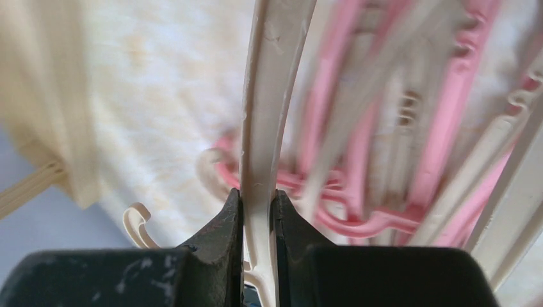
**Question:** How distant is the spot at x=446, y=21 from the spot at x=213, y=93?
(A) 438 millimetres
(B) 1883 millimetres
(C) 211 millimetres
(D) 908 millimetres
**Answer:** (C) 211 millimetres

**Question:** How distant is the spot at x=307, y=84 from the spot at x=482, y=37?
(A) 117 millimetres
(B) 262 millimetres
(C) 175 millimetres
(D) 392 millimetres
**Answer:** (A) 117 millimetres

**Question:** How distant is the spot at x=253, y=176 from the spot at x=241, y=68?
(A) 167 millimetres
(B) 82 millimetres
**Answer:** (A) 167 millimetres

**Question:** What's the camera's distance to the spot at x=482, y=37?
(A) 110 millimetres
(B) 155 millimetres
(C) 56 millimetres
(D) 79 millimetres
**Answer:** (B) 155 millimetres

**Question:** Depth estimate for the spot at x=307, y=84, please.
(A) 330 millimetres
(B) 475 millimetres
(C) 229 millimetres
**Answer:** (C) 229 millimetres

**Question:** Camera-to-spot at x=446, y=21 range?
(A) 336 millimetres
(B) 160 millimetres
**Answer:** (B) 160 millimetres

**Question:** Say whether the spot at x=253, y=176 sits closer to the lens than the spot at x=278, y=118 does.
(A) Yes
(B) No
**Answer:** (B) No

